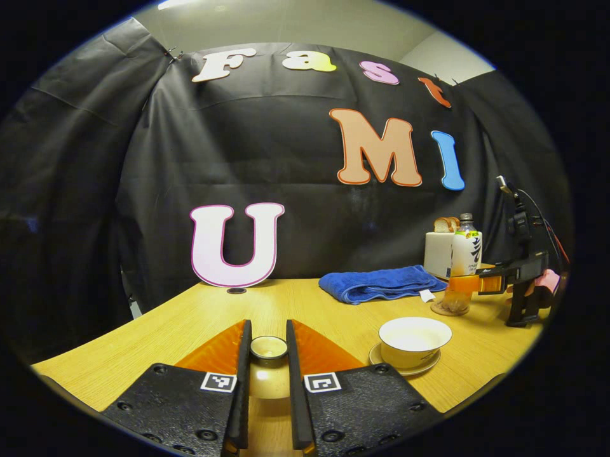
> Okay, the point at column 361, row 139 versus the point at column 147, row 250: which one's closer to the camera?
point at column 147, row 250
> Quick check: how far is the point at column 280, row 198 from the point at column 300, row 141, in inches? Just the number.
8.7
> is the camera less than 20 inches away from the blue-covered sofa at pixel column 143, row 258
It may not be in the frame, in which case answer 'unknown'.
unknown
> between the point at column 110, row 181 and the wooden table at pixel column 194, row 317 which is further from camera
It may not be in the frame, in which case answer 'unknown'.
point at column 110, row 181
